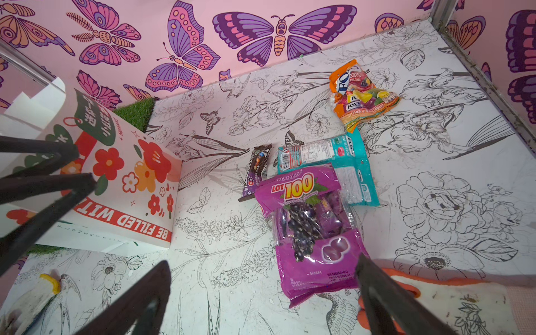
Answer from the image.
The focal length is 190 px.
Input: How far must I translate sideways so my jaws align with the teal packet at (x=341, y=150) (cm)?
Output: My estimate is 13.9 cm right.
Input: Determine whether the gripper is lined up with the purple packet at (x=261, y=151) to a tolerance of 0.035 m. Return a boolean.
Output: False
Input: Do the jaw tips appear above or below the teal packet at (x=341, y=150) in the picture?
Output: In the picture, the jaw tips are below the teal packet at (x=341, y=150).
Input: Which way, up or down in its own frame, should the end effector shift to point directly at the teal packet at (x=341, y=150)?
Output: You'd move down.
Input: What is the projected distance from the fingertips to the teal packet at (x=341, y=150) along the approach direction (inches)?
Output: The teal packet at (x=341, y=150) is 10.0 in ahead.
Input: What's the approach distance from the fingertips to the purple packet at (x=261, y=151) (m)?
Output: Around 0.300 m forward.
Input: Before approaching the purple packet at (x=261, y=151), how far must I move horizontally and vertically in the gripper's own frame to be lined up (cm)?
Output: Shift 0.7 cm left and 6.6 cm down.
